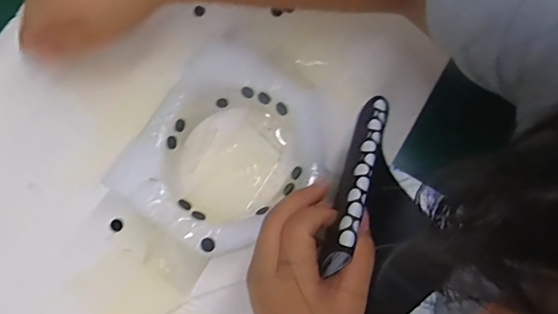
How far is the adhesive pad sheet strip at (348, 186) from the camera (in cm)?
28.0
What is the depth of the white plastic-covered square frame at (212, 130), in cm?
35.0
